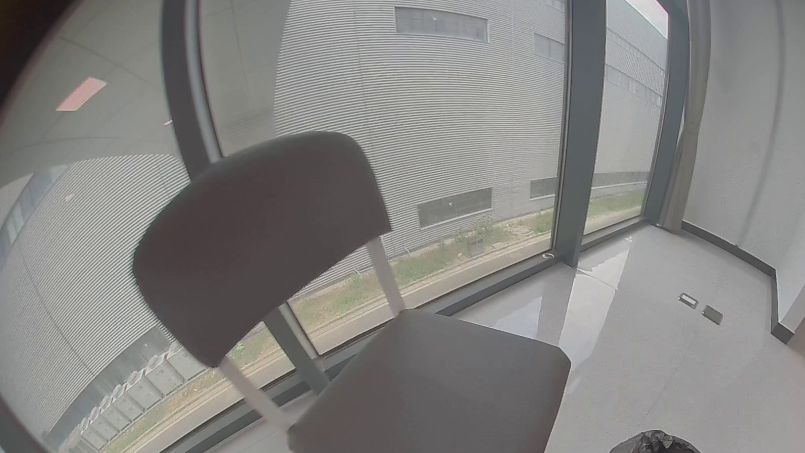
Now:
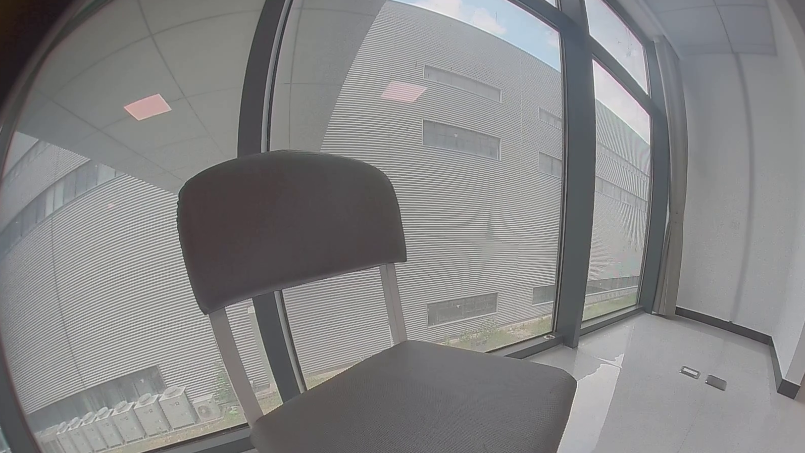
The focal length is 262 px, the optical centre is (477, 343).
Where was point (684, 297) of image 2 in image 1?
[692, 212]
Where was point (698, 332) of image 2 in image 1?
[701, 252]
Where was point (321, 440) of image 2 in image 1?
[351, 452]
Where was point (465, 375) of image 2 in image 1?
[465, 361]
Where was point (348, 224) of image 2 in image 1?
[319, 219]
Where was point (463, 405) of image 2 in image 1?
[466, 401]
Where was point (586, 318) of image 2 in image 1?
[587, 232]
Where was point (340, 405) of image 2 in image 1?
[357, 409]
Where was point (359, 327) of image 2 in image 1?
[351, 275]
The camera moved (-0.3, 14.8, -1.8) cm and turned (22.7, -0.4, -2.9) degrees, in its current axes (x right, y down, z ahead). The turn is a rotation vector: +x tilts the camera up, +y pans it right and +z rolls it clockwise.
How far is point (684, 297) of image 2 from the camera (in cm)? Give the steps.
Match in image 1: (692, 212)
Lens distortion: too large to triangulate
Estimated depth: about 230.6 cm
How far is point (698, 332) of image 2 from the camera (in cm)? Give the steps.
Match in image 1: (701, 252)
Lens distortion: too large to triangulate
Estimated depth: about 192.8 cm
